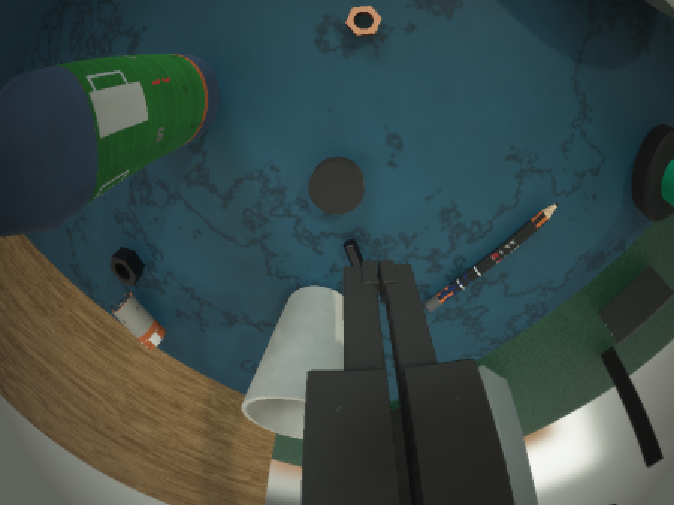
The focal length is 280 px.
The hex key at (353, 253) farther than the nut at (363, 12) by?
Options: 34.8 cm | 8.4 cm | 17.1 cm | 4.1 cm
8.4 cm
Tell me how far it is between the nut at (363, 12) and the battery at (139, 321).
Options: 6.1 cm | 33.1 cm | 10.7 cm | 18.8 cm
33.1 cm
Out of the cup at (292, 357) and the battery at (139, 321), which one is the farther away?
Options: the cup | the battery
the battery
Checking: how far is the hex key at (353, 253) from the bottle at (88, 139)?
Options: 16.3 cm | 27.6 cm
16.3 cm
